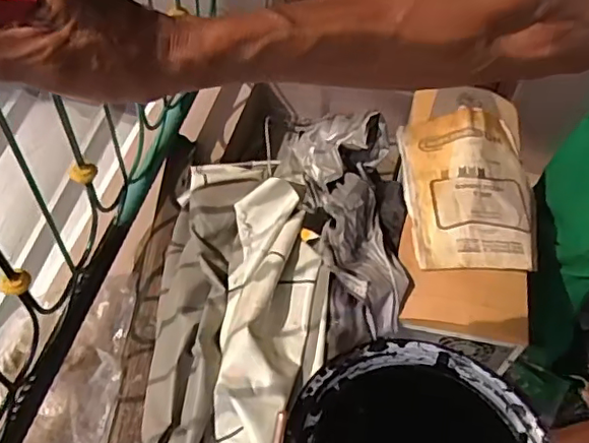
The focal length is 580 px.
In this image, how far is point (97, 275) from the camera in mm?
1055

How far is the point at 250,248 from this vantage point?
3.229ft

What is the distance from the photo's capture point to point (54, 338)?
3.201ft

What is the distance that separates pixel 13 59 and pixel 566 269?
37.09 inches

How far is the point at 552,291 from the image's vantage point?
1132mm

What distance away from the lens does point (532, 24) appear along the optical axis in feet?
1.116

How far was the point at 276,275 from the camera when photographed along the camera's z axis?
87.1 cm

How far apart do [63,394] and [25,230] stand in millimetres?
626

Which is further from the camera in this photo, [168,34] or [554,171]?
[554,171]

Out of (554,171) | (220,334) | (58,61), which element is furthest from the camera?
(554,171)

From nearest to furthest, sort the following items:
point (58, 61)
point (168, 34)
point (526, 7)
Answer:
point (58, 61)
point (168, 34)
point (526, 7)

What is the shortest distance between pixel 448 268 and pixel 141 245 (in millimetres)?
626

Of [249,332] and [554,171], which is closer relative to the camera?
[249,332]

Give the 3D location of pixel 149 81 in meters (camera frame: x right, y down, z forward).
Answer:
(-0.071, -0.069, 0.287)

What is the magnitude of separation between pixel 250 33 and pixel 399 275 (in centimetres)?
55.9

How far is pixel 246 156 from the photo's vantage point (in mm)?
1305

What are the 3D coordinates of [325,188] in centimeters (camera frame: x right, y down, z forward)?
(5.5, -5.9, 103.8)

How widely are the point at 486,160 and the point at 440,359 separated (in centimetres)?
74.7

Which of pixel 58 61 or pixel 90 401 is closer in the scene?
pixel 58 61

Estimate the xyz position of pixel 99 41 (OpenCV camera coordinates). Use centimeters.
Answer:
(-8.7, -8.0, 26.0)

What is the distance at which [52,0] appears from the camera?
9.64 inches

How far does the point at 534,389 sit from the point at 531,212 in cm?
39.2

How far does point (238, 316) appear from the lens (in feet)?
2.787
